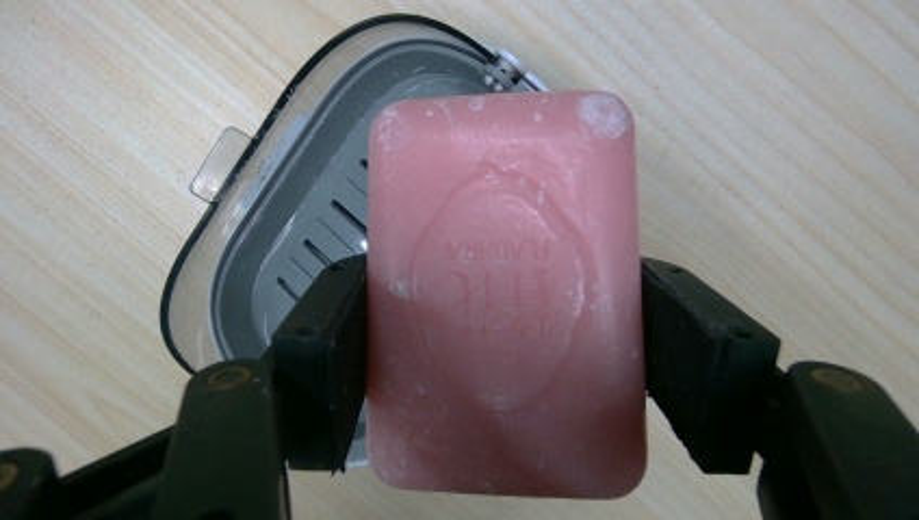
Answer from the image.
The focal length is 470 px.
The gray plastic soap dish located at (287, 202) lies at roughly 15.2 cm from the camera.
